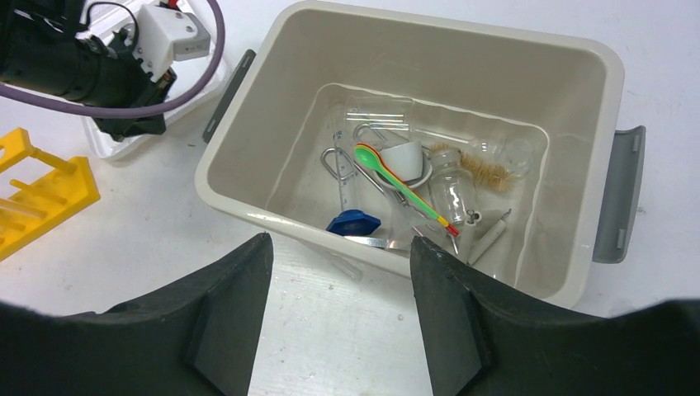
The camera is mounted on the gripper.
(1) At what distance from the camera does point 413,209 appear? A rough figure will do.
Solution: I'd say 15 inches.
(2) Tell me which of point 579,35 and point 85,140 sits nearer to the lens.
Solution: The nearer one is point 579,35.
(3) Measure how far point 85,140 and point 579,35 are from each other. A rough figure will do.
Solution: Best guess: 27 inches.
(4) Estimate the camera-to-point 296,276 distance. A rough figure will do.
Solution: I'd estimate 16 inches.
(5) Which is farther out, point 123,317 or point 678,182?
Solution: Point 678,182 sits farther back.
